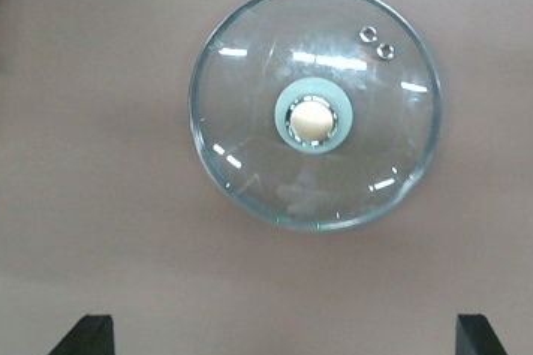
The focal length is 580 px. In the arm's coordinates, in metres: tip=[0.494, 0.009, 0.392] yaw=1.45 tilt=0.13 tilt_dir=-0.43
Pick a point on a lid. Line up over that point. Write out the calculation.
Lid: pixel (316, 98)
Where the gripper would land: (328, 90)
Error right in the image: about -0.011 m
Error up in the image: about -0.003 m
Image right, in the arm's axes = (cos(yaw), sin(yaw)) = (cos(1.45), sin(1.45)) = (0.121, 0.993)
Image up, in the arm's axes = (-sin(yaw), cos(yaw)) = (-0.993, 0.121)
Move = error right * image right + error up * image up = -0.011 * (0.121, 0.993) + (-0.003) * (-0.993, 0.121) = (0.002, -0.011) m
Target = tip + move = (0.494, 0.009) + (0.002, -0.011) = (0.496, -0.002) m
Distance to move = sqrt(0.002^2 + (-0.011)^2) = 0.011 m
Lined up before moving (within 0.02 m)? 0.011 < 0.02, so yes
